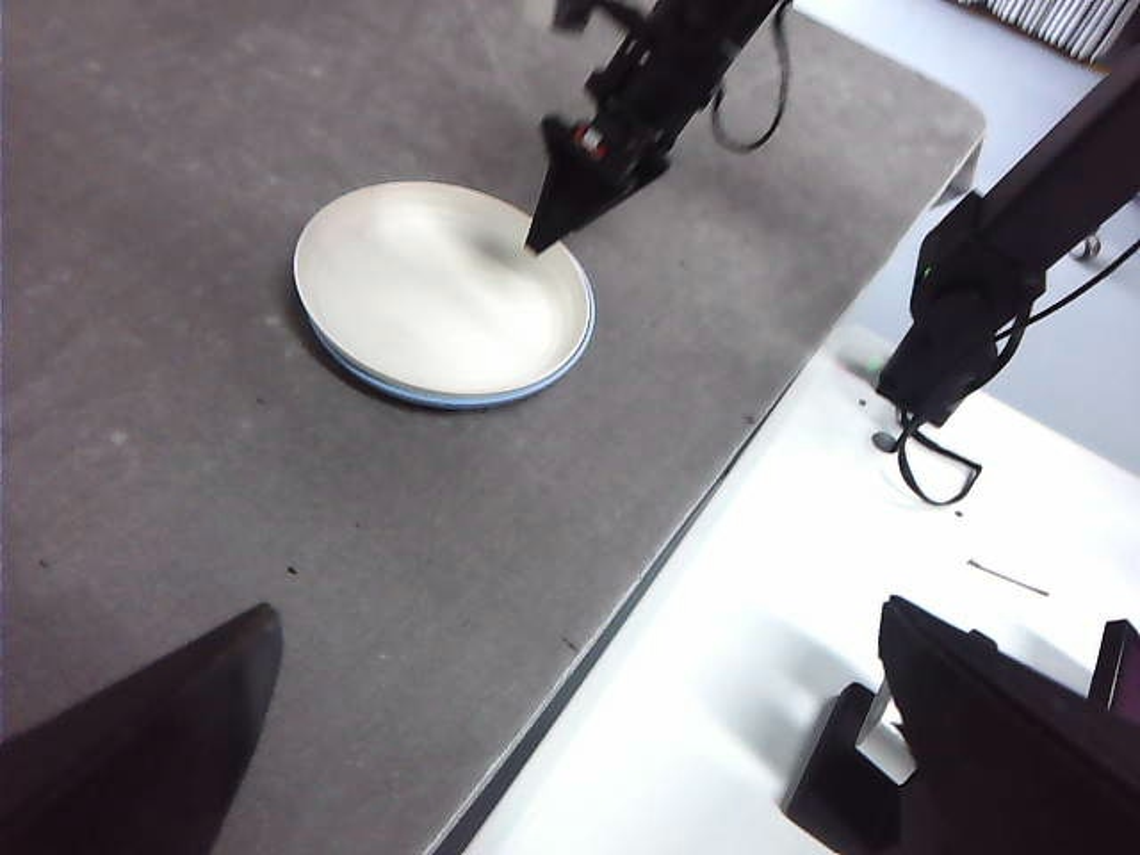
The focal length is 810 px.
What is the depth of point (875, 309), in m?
0.690
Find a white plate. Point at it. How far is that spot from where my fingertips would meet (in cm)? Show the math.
Where the fingertips would meet: pixel (590, 622), depth ≈ 12.3 cm
White plate: pixel (437, 287), depth ≈ 59.0 cm
Forward = object depth - fingertip depth = 59.0 - 12.3 = 46.7 cm
Right of the fingertips ≈ -10.8 cm
Down from the fingertips ≈ -13.2 cm
Total distance = √(forward² + right² + down²) = √(46.7² + (-10.8)² + (-13.2)²) = 49.7 cm
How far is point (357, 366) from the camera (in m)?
0.521
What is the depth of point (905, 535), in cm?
54.0
